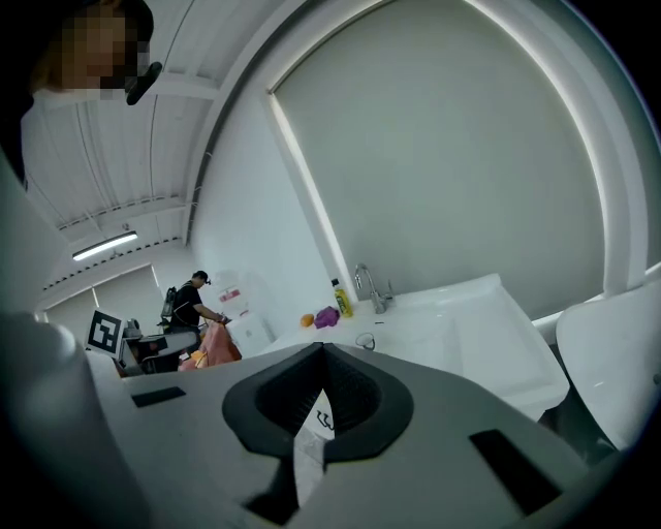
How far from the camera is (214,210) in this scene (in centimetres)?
154.9

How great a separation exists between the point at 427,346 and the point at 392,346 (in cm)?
14.0

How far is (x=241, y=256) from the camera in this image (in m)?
1.394

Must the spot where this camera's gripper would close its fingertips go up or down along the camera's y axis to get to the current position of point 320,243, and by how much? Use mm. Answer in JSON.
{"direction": "up", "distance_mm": 174}

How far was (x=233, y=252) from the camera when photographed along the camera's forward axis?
1.467 metres

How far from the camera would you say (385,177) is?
0.711 metres

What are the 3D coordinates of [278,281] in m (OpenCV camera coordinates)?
(-0.383, 0.131, 1.146)

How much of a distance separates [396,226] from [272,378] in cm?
82.6

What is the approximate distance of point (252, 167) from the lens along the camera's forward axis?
998 millimetres

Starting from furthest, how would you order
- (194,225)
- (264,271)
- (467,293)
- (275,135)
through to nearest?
(194,225) → (264,271) → (275,135) → (467,293)

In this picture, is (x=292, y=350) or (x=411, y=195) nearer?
(x=292, y=350)

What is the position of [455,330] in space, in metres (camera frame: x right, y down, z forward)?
(0.398, 0.206, 0.390)

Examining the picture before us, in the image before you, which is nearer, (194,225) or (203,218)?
(203,218)

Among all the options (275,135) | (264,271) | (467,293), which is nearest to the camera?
(467,293)

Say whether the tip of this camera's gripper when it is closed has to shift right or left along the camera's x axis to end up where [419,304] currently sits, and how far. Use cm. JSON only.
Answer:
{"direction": "right", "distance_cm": 39.5}

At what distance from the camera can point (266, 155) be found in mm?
890

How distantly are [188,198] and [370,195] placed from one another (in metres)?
2.583

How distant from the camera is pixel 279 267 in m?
1.093

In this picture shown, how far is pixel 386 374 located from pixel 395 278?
840mm

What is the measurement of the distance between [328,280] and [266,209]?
0.657 m

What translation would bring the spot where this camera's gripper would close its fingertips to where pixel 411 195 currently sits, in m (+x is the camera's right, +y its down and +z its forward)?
(0.408, -0.387, 0.567)

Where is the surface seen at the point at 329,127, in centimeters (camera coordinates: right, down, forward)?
(0.6, -83.0, 77.1)

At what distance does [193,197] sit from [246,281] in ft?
5.660

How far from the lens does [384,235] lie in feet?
2.627

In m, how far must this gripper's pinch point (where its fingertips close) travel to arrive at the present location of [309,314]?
0.852

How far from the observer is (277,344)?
789 mm

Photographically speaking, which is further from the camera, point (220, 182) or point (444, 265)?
point (220, 182)
